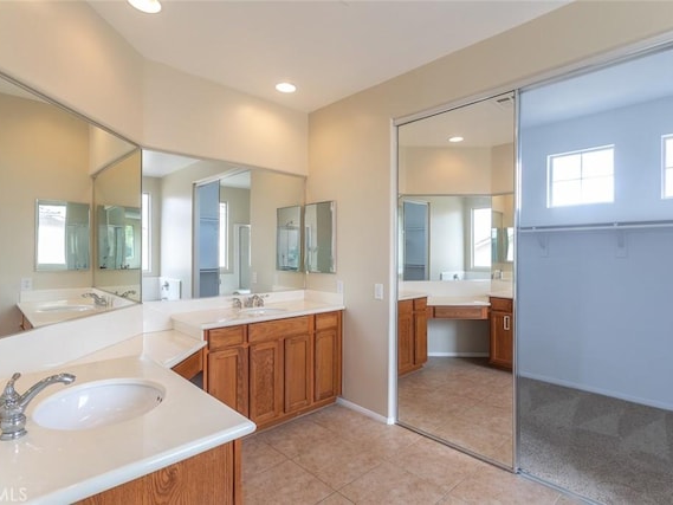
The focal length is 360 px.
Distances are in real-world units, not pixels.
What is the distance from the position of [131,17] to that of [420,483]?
10.5ft

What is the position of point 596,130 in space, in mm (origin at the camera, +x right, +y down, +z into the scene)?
(2030, -950, 2772)

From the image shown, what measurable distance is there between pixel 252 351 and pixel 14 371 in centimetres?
136

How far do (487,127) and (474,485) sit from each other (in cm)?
231

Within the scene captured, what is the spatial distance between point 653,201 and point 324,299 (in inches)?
106

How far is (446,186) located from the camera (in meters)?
2.82

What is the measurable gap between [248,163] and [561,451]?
127 inches

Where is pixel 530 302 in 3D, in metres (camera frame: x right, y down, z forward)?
(1.53, 0.39, 2.81)

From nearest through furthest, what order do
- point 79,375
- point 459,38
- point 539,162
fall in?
point 79,375, point 459,38, point 539,162

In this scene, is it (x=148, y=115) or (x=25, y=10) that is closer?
(x=25, y=10)

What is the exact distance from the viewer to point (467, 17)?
2.09 meters

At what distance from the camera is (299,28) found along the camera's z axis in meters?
2.21

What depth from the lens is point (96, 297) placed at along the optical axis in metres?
2.10

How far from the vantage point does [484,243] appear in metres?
2.59

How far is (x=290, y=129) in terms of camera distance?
3454 mm

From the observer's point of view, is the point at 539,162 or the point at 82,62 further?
the point at 539,162

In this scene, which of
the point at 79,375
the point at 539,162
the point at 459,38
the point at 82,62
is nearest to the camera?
the point at 79,375

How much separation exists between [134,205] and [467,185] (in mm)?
2397

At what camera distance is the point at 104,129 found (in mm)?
2136

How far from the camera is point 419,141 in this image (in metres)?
2.87

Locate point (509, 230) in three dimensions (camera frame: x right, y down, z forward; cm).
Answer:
(116, -15, 240)

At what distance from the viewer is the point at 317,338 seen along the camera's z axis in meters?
3.08

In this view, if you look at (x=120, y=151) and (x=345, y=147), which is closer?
(x=120, y=151)
